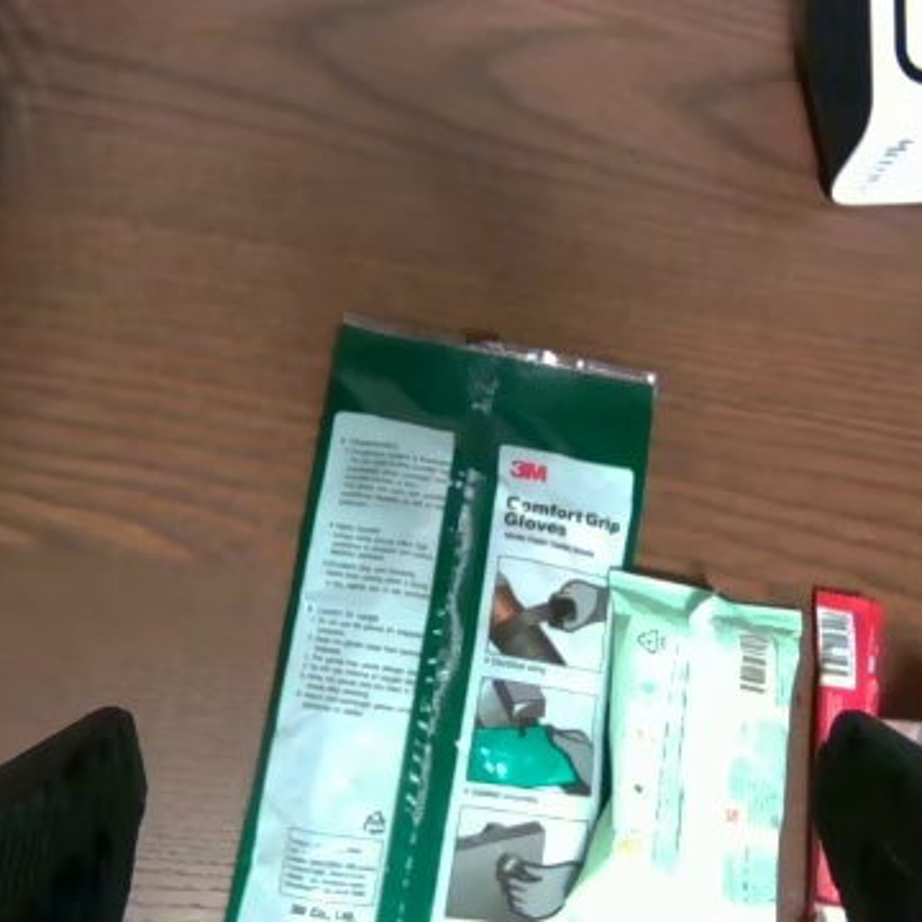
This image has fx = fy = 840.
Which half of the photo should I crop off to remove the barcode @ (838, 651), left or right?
right

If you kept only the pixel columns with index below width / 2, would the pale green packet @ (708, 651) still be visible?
no

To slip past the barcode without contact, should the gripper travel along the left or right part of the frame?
left

